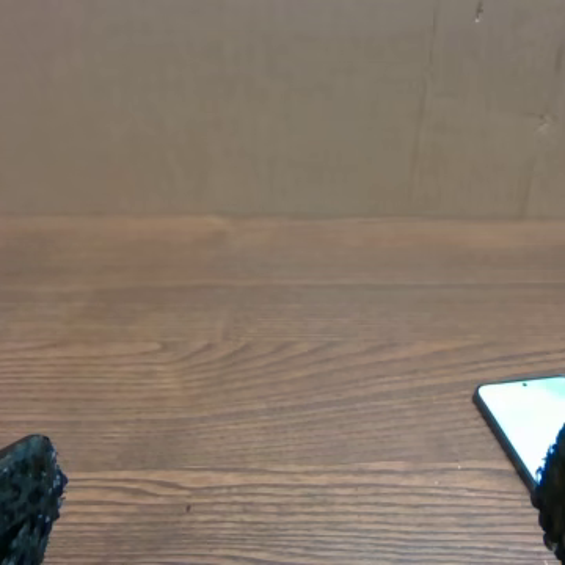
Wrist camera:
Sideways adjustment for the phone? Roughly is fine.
14 cm to the right
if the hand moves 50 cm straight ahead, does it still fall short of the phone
No
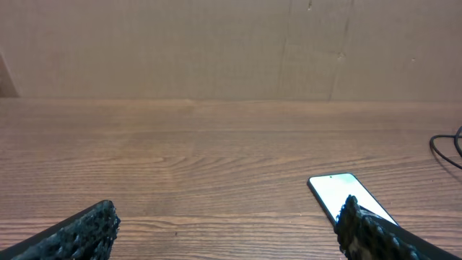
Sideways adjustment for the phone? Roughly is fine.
14 cm to the right
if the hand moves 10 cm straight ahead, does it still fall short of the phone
Yes
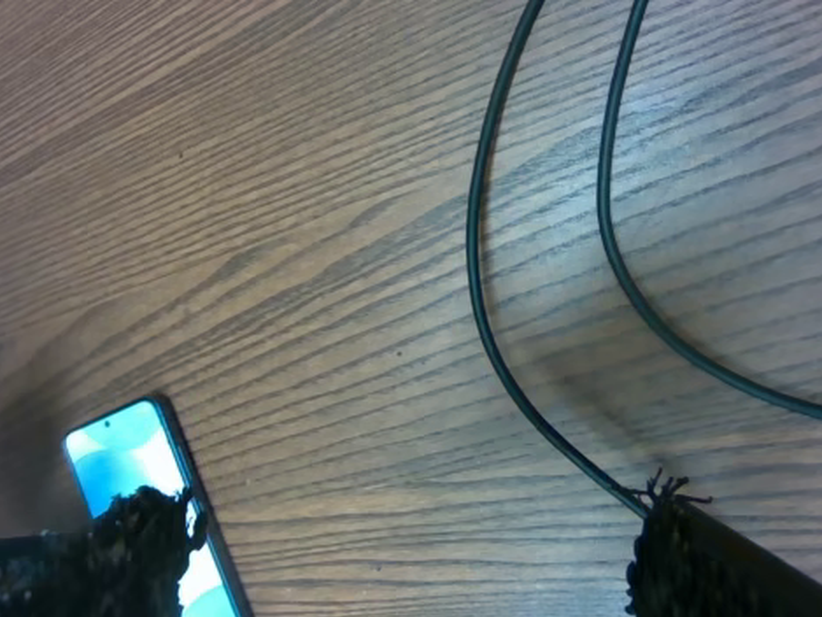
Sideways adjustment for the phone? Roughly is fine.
15 cm to the left
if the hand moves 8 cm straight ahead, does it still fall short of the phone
Yes
